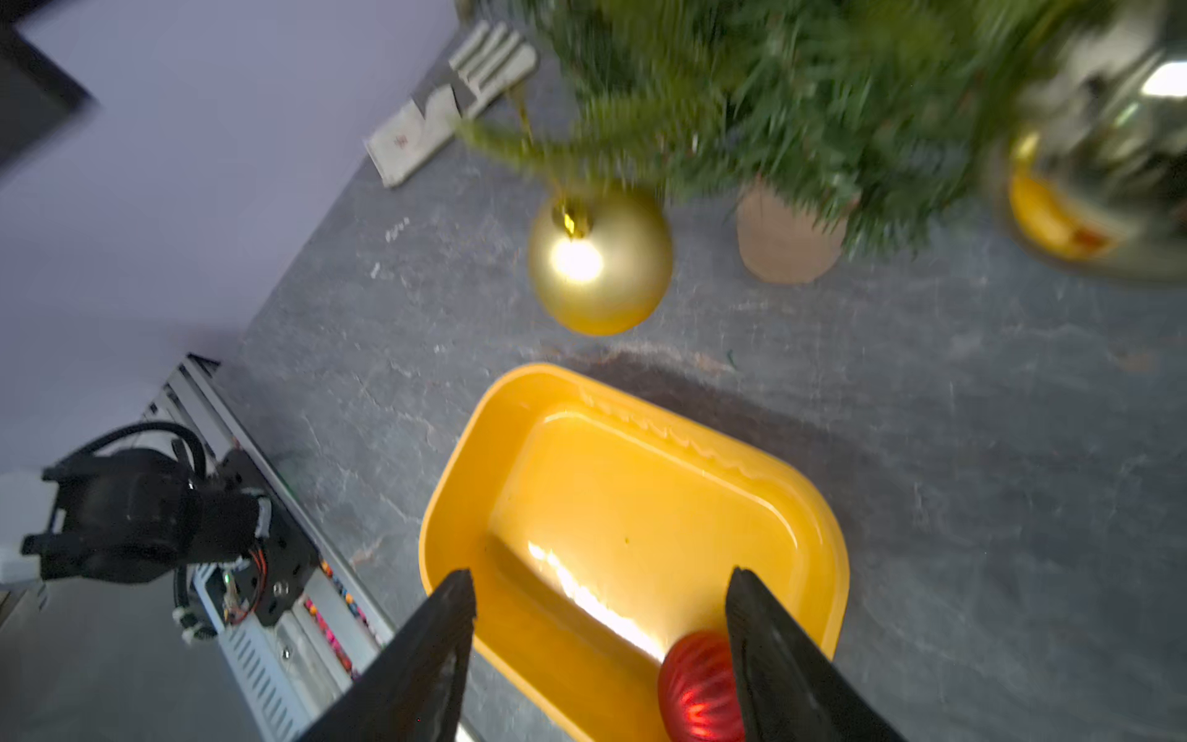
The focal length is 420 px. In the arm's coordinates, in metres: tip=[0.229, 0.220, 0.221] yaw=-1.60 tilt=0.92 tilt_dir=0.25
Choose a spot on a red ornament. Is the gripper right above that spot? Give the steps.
Red ornament: at (698, 689)
Going straight down, the gripper lands at: (705, 571)
Error right in the image ≈ -0.004 m
Error up in the image ≈ -0.051 m
Image right, in the arm's axes = (cos(yaw), sin(yaw)) = (cos(-1.60), sin(-1.60)) = (-0.029, -1.000)
Image up, in the arm's axes = (-sin(yaw), cos(yaw)) = (1.000, -0.029)
Move = error right * image right + error up * image up = -0.004 * (-0.029, -1.000) + (-0.051) * (1.000, -0.029) = (-0.051, 0.005) m
Target = tip + move = (0.229, 0.220) + (-0.051, 0.005) = (0.178, 0.225) m
Distance to move = sqrt((-0.051)^2 + 0.005^2) = 0.051 m
Lined up (within 0.02 m)? 0.051 >= 0.02, so no
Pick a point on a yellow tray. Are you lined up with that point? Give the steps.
Yellow tray: at (599, 508)
Going straight down, the gripper lands at: (705, 571)
Error right in the image ≈ -0.075 m
Error up in the image ≈ 0.038 m
Image right, in the arm's axes = (cos(yaw), sin(yaw)) = (cos(-1.60), sin(-1.60)) = (-0.029, -1.000)
Image up, in the arm's axes = (-sin(yaw), cos(yaw)) = (1.000, -0.029)
Move = error right * image right + error up * image up = -0.075 * (-0.029, -1.000) + 0.038 * (1.000, -0.029) = (0.040, 0.074) m
Target = tip + move = (0.229, 0.220) + (0.040, 0.074) = (0.269, 0.294) m
Distance to move = sqrt(0.040^2 + 0.074^2) = 0.084 m
Lined up (within 0.02 m)? 0.084 >= 0.02, so no
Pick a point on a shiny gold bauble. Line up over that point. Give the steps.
Shiny gold bauble: at (599, 243)
Going straight down, the gripper lands at: (705, 571)
Error right in the image ≈ -0.004 m
Error up in the image ≈ 0.101 m
Image right, in the arm's axes = (cos(yaw), sin(yaw)) = (cos(-1.60), sin(-1.60)) = (-0.029, -1.000)
Image up, in the arm's axes = (-sin(yaw), cos(yaw)) = (1.000, -0.029)
Move = error right * image right + error up * image up = -0.004 * (-0.029, -1.000) + 0.101 * (1.000, -0.029) = (0.101, 0.001) m
Target = tip + move = (0.229, 0.220) + (0.101, 0.001) = (0.330, 0.221) m
Distance to move = sqrt(0.101^2 + 0.001^2) = 0.101 m
Lined up already (within 0.02 m)? 0.101 >= 0.02, so no
